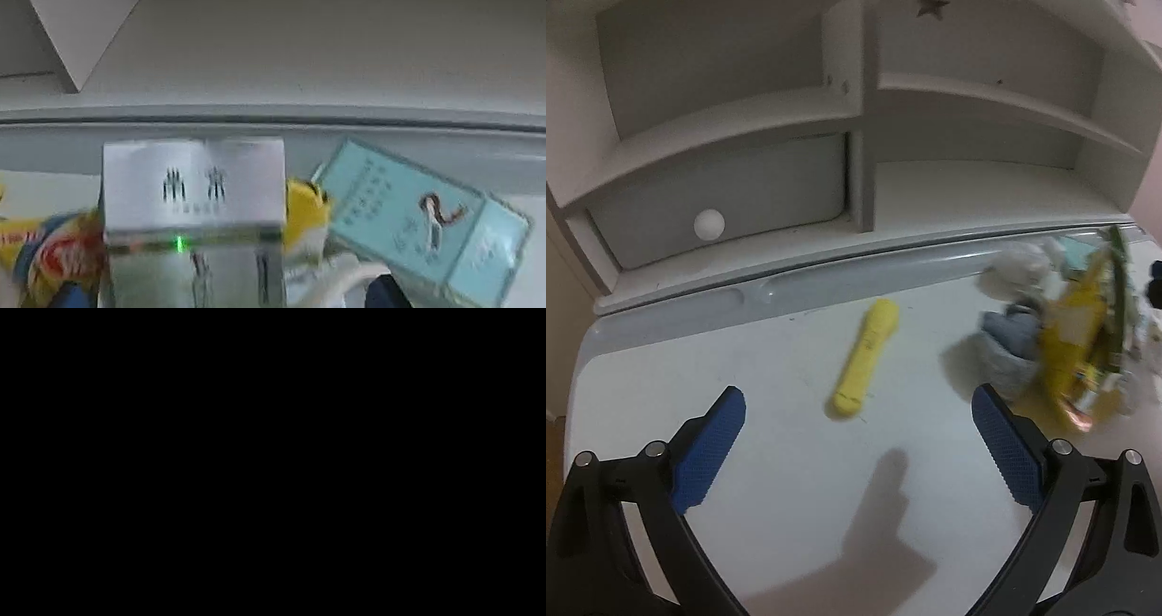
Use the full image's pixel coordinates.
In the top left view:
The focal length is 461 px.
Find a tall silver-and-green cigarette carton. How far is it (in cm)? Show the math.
Location: (196, 280)
Opposite edges: (110, 287), (282, 285)
Span in the image = √((282 - 110)² + (287 - 285)²) = 172 px
Actual span ≈ 5.4 cm
Depth = focal length × actual span / span in the image = 461 × 5.4 / 172 = 14.5 cm
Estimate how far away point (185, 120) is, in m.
0.27
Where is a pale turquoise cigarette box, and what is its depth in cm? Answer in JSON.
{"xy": [427, 235], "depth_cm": 17.5}
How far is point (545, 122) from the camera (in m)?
0.21
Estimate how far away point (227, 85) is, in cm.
28.0
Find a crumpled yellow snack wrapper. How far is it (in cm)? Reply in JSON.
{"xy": [17, 273], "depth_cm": 15.4}
